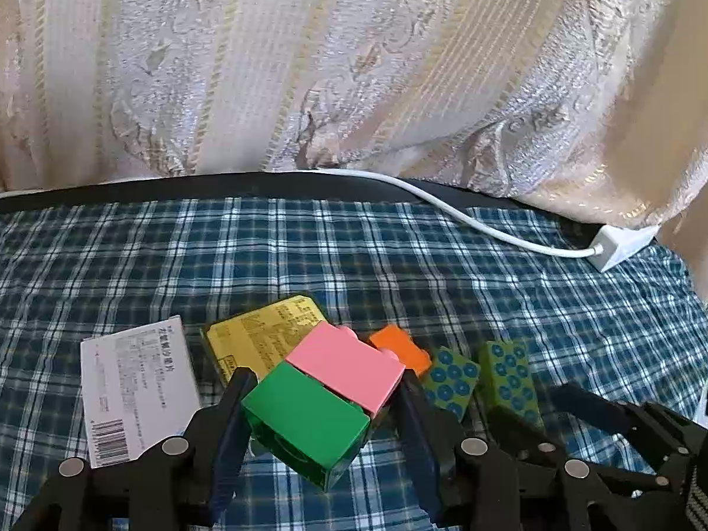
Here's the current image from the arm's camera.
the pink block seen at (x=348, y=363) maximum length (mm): 32
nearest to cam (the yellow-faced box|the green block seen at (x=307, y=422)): green block
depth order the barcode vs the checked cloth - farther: checked cloth
